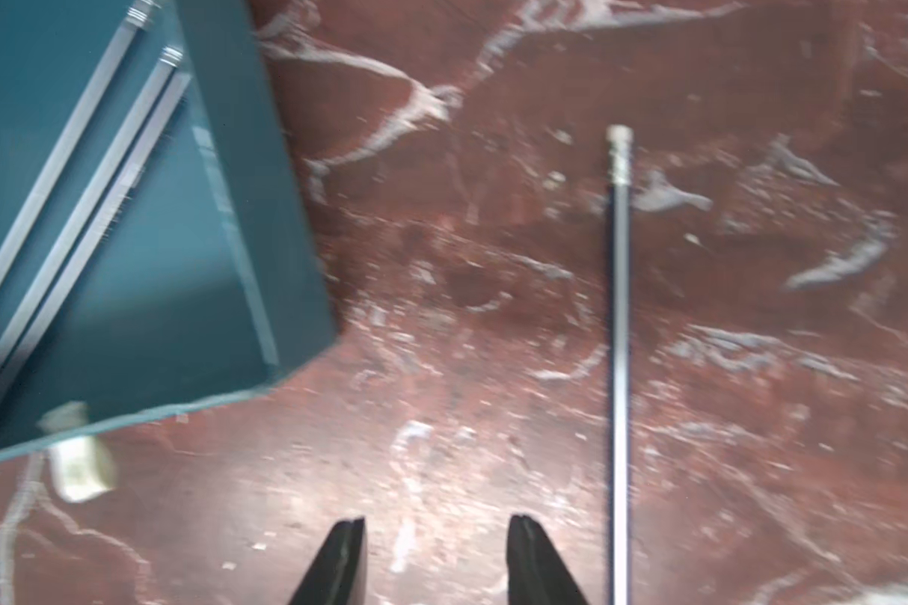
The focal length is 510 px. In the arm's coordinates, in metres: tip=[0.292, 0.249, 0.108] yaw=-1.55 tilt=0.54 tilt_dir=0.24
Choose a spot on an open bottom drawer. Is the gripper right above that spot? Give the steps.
Open bottom drawer: at (272, 206)
Going straight down, the gripper lands at: (470, 418)
Error right in the picture ≈ -0.062 m
Error up in the picture ≈ 0.070 m
Picture right, in the arm's axes = (cos(yaw), sin(yaw)) = (cos(-1.55), sin(-1.55)) = (0.021, -1.000)
Picture up, in the arm's axes = (-sin(yaw), cos(yaw)) = (1.000, 0.021)
Move = error right * picture right + error up * picture up = -0.062 * (0.021, -1.000) + 0.070 * (1.000, 0.021) = (0.069, 0.063) m
Goal = tip + move = (0.292, 0.249) + (0.069, 0.063) = (0.361, 0.312) m
Length of the move = sqrt(0.069^2 + 0.063^2) = 0.093 m
Lined up (within 0.02 m)? 0.093 >= 0.02, so no
